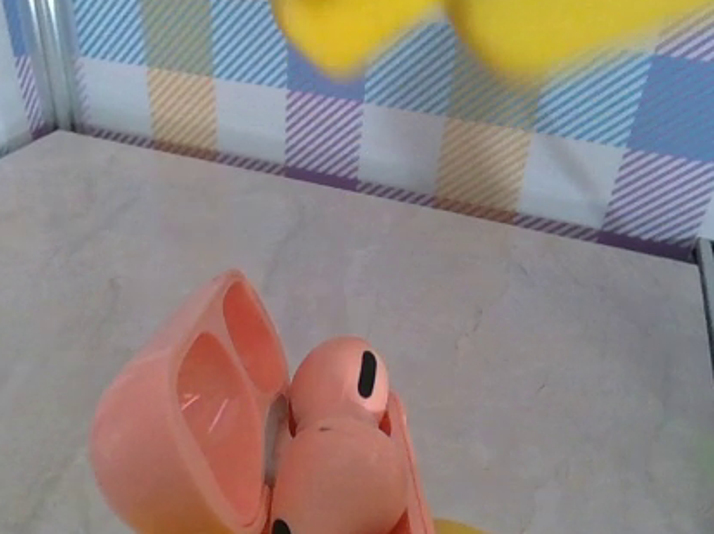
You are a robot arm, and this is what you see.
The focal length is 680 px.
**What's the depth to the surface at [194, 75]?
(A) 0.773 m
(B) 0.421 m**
(A)

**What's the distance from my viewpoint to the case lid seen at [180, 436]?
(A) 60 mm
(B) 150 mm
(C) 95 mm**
(A)

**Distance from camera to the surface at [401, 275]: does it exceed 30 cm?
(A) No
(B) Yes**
(B)

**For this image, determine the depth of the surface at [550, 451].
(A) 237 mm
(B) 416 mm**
(B)

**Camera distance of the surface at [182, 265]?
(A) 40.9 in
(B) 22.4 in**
(B)

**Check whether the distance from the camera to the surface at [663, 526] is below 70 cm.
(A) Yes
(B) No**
(A)

